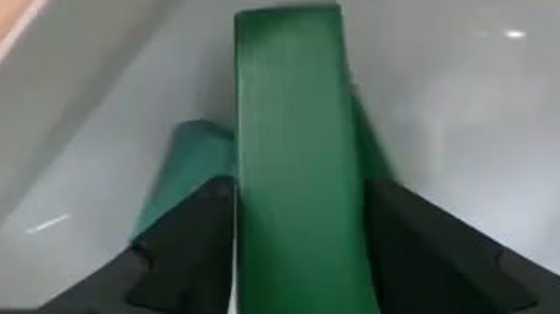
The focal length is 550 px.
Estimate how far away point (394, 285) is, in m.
0.089
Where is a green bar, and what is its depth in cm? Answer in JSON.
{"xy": [297, 172], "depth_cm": 10.2}
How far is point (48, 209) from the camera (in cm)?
15.7
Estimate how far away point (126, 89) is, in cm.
15.2
